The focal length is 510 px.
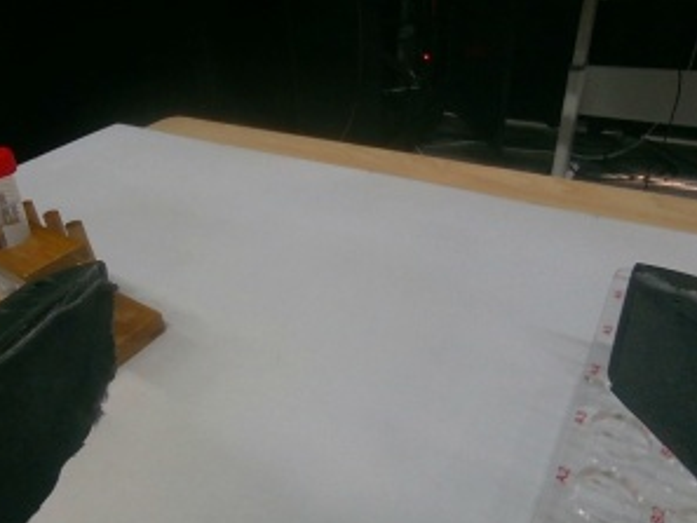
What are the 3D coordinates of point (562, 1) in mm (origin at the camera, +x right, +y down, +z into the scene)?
(760, -935, 1864)

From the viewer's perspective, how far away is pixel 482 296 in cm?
33.7

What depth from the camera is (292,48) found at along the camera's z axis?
62.13 inches

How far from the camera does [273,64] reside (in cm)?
161.2

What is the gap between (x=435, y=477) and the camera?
9.18 inches

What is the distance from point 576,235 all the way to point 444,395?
0.188 m

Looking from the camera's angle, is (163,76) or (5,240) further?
(163,76)

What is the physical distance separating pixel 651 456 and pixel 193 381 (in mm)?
226

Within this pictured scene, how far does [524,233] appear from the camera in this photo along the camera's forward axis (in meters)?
0.394

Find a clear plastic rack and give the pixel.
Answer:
(608, 465)

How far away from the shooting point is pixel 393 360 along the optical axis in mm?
293

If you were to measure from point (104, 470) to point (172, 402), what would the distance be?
47 mm

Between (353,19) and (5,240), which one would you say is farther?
(353,19)

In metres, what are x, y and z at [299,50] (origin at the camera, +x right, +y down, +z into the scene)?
(-0.157, -0.663, 1.577)

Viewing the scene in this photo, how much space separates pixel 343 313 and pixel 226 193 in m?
0.214

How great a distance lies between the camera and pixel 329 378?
284 mm

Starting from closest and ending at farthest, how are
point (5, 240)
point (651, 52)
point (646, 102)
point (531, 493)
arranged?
point (531, 493) → point (5, 240) → point (646, 102) → point (651, 52)

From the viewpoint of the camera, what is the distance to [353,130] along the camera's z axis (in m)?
1.695
